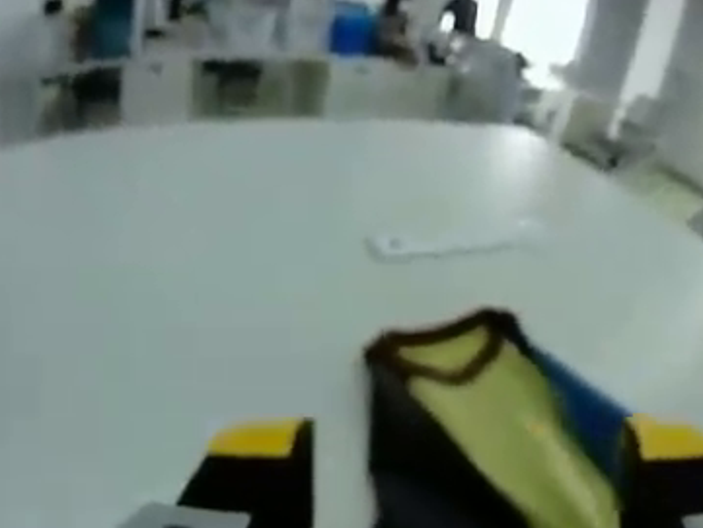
**From the camera, how far is the garment at column 495, row 505? No need to be exact. Spell it out.**
twenty-four centimetres

**For this image, determine the depth of pixel column 540, row 182. No need to be exact. Spell it out.**
eighty-one centimetres

**What is the distance between the camera and pixel column 390, row 423? No need to be exact. Spell it out.**
thirty centimetres

**Which is farther out, pixel column 197, row 271 or pixel column 279, row 404?**
pixel column 197, row 271

**How far away does pixel column 182, row 197 sit from the point where this was shot? No need to be exact. Spell it out.**
sixty centimetres

**What distance separates pixel column 448, row 24 from the camera? No need to be exact. Spell it out.**
four hundred eighteen centimetres

**what depth is pixel column 600, row 246 at
No need to be exact. Spell it out.**
sixty centimetres

